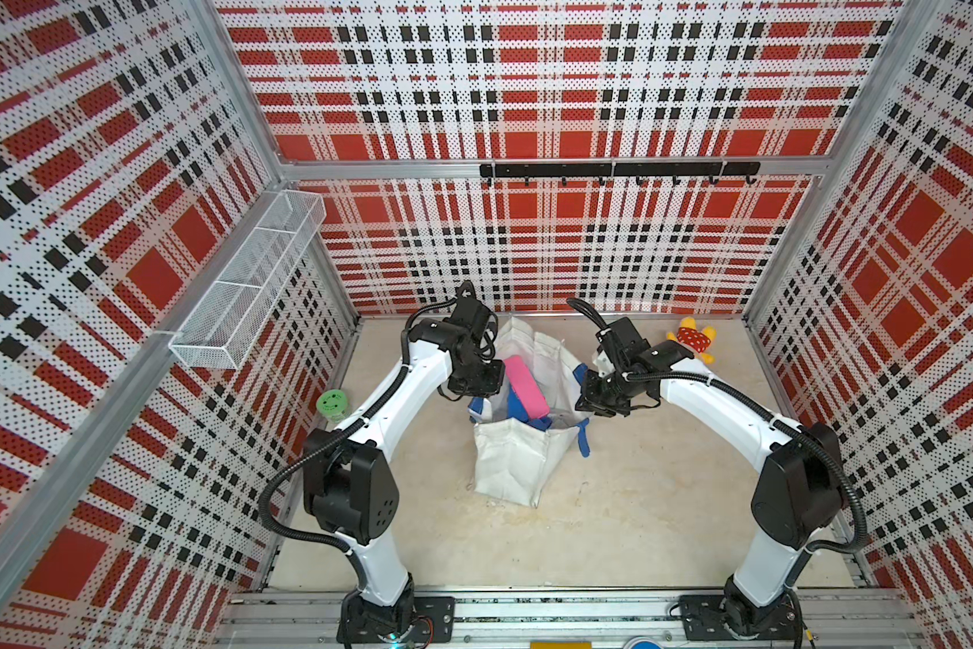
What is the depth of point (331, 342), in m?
1.183
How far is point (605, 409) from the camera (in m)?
0.770
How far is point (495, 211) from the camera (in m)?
1.021
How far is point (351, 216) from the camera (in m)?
1.022
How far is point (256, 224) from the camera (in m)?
0.808
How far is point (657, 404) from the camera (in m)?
0.699
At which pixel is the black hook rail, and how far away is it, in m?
(629, 173), 0.926 m
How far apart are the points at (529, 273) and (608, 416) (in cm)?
54.3
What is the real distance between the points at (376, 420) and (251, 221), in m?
0.585
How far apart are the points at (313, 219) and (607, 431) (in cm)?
77.7
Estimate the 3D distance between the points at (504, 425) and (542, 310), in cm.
60.6
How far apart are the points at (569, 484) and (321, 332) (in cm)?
76.2
